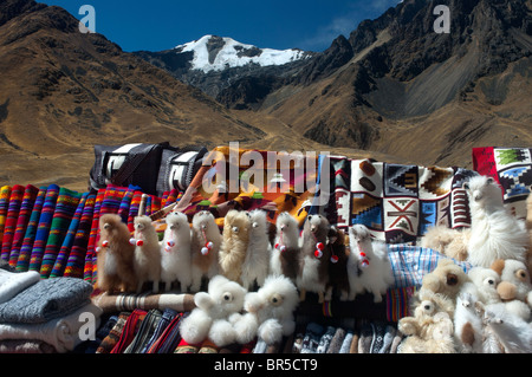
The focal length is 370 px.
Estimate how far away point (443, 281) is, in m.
1.916
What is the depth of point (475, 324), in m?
1.688
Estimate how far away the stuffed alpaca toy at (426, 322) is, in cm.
181.3
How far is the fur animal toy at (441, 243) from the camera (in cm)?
259.6
